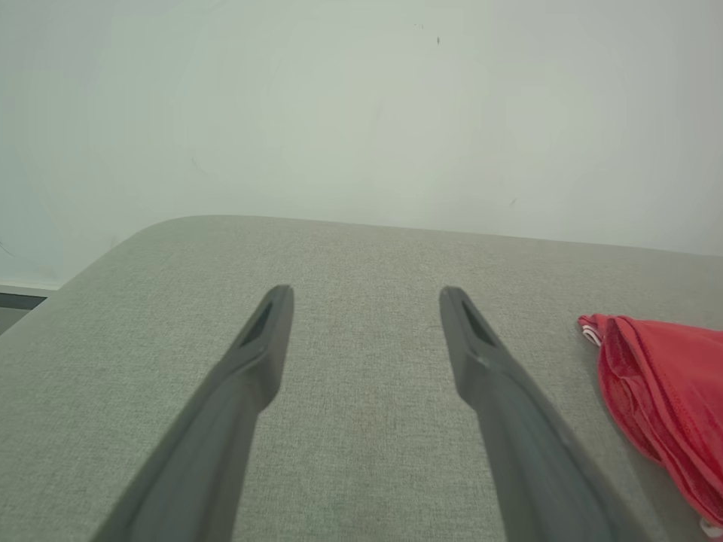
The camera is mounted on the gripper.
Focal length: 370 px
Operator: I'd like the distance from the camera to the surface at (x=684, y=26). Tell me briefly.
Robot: Maybe 56.7 centimetres.
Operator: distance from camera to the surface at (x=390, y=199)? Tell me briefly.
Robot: It's roughly 70.1 centimetres from the lens.
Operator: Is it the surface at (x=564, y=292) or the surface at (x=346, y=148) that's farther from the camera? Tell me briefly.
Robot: The farther one is the surface at (x=346, y=148).
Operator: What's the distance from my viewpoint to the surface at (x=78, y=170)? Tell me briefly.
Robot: About 68.3 centimetres from the camera.
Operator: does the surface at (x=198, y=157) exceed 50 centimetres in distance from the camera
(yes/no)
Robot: Yes.
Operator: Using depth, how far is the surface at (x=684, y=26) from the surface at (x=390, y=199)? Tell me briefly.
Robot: It's about 53.9 centimetres.
